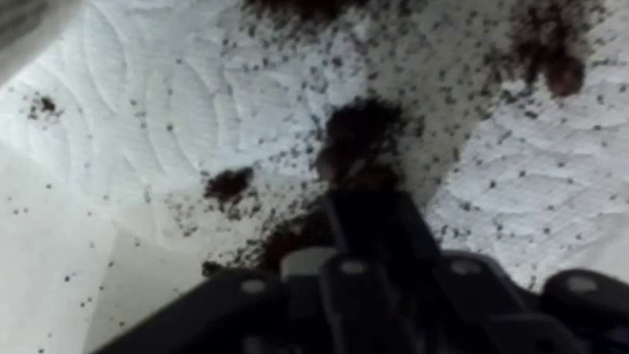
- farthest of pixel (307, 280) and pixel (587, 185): Pixel (587, 185)
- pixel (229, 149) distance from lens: 16.9 cm
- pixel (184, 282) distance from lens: 18.0 cm
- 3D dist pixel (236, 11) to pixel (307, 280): 6.4 cm
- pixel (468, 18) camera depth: 16.1 cm
